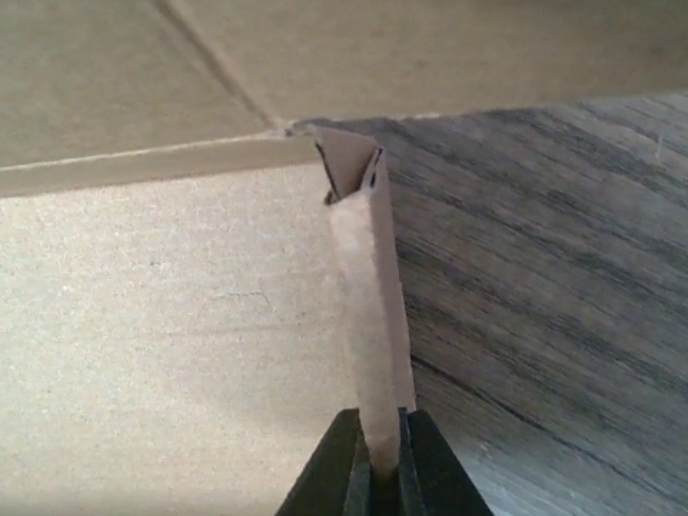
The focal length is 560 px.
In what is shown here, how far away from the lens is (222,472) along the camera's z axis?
5.33 inches

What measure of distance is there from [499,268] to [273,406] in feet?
0.195

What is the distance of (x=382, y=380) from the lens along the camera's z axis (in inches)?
3.62

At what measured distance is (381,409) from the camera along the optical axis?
89 mm

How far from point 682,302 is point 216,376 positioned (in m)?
0.102

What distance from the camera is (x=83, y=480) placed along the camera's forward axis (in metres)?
0.144

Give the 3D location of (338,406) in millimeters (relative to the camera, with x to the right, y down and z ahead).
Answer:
(-1, 32, 122)

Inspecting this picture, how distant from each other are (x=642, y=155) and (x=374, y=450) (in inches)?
3.33

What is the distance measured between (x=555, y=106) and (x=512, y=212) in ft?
0.082

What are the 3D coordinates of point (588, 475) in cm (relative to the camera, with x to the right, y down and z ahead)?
(5.4, 4.8, 12.1)

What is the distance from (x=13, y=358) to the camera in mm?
136

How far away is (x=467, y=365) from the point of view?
0.418 feet

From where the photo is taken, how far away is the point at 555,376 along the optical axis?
12.2cm

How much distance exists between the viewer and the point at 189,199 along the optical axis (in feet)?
0.373

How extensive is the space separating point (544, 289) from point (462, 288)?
18 millimetres

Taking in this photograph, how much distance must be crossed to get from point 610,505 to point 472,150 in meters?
0.084

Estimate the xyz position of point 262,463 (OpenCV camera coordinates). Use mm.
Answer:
(-19, 48, 133)

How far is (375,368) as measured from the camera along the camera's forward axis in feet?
0.303
